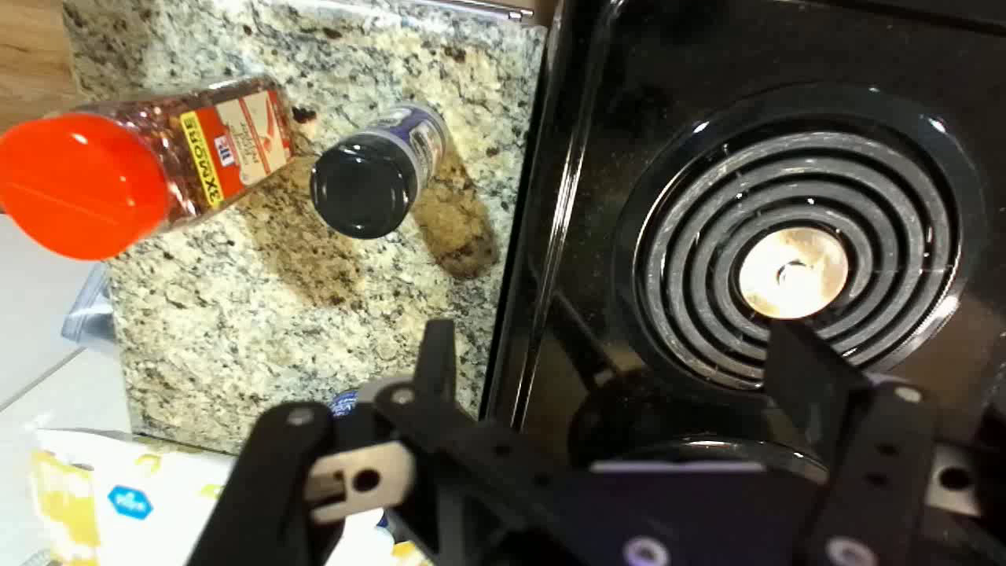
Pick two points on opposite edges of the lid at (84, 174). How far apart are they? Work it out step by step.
Real size ≈ 5.6 cm
Edges: (84, 114), (84, 259)
Size in the image = 259 - 114 = 145 px
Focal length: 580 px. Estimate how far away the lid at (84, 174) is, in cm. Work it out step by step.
Depth = focal length × real size / size in the image = 580 × 5.6 / 145 = 22.4 cm
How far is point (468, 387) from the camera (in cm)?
42.8
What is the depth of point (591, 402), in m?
0.359
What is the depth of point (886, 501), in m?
0.080
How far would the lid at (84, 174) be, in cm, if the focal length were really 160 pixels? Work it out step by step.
Depth = focal length × real size / size in the image = 160 × 5.6 / 145 = 6.2 cm
